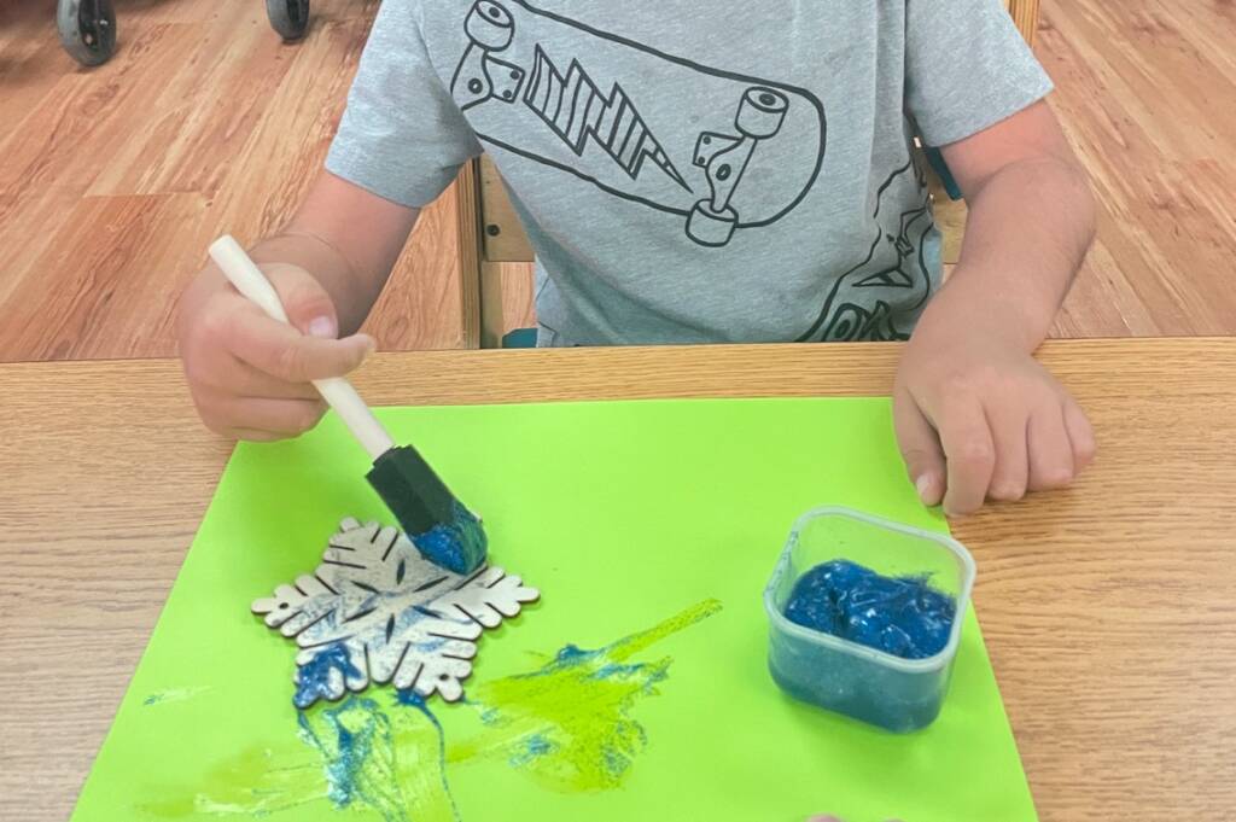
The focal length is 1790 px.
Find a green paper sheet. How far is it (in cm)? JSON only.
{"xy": [607, 600], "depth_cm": 62.0}
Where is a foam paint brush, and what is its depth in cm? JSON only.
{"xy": [391, 460], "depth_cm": 63.4}
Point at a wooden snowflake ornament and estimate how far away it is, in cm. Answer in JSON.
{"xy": [388, 616], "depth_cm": 61.9}
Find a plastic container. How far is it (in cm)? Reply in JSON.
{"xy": [851, 660], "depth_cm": 56.7}
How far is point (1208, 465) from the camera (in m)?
0.660
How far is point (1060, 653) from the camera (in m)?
0.591
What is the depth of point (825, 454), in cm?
67.8
